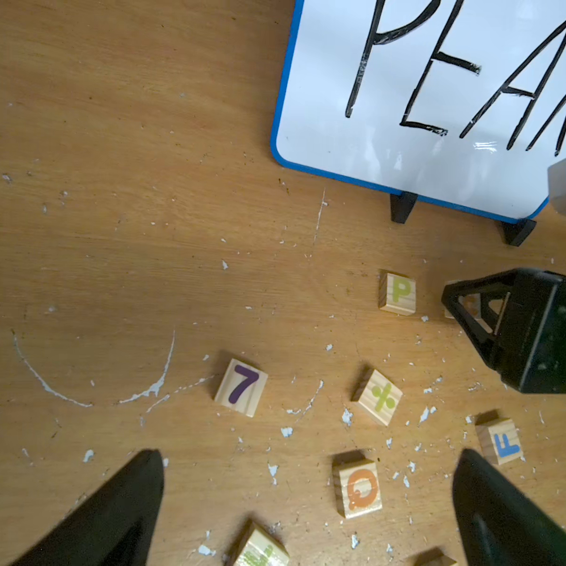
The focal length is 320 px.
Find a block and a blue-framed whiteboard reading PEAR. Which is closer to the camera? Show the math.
Block: at (241, 387), depth ≈ 22.4 cm
Blue-framed whiteboard reading PEAR: at (436, 99), depth ≈ 26.4 cm
Compare the depths: 22.4 < 26.4
Answer: block
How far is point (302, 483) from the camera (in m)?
0.230
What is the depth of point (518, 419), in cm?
30.4
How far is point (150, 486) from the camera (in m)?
0.089
